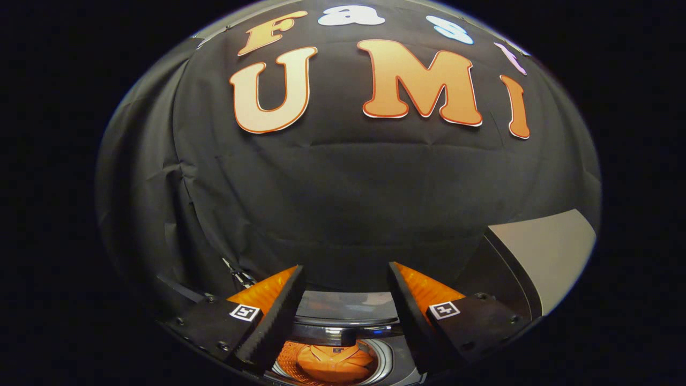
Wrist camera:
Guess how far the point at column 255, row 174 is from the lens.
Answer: 53.2 cm
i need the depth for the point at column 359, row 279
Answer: 71.6 cm
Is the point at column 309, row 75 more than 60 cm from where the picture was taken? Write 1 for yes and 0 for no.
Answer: 0
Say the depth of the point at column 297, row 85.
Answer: 38.2 cm
